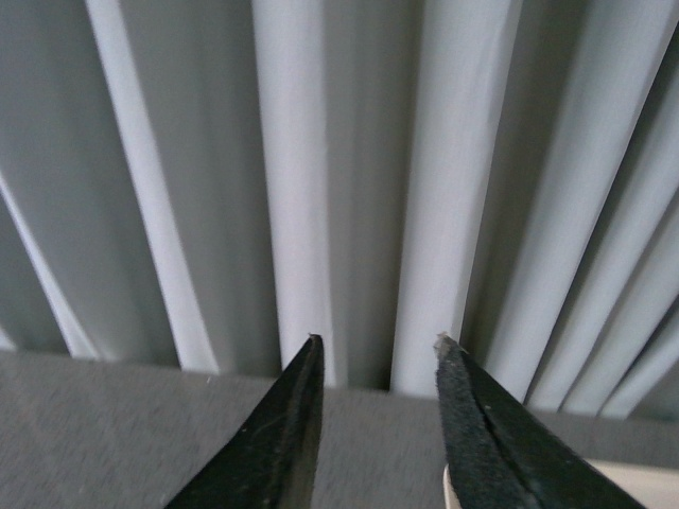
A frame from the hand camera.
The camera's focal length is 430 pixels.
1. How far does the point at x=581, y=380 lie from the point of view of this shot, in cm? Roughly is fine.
around 44 cm
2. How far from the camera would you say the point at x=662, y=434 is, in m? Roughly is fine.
around 0.45 m
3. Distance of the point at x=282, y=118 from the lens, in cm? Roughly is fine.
around 32 cm
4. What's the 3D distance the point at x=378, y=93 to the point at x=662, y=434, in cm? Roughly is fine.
around 47 cm
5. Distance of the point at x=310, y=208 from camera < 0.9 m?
yes
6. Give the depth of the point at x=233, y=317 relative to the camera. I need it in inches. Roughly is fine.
around 19 in
